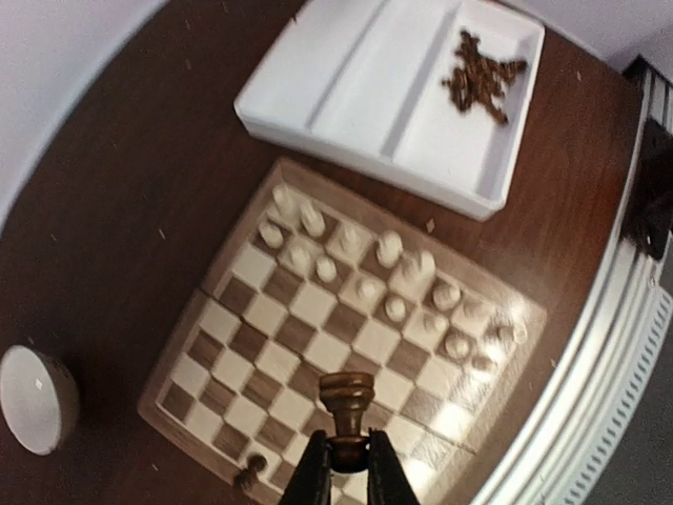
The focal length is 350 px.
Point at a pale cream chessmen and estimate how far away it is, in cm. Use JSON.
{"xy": [389, 249], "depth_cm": 28.6}
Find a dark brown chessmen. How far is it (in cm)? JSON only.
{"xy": [347, 394], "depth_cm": 9.6}
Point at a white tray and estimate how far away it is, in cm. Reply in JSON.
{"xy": [344, 89], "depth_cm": 35.2}
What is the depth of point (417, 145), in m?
0.34
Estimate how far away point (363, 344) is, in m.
0.29
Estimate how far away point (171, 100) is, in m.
0.37
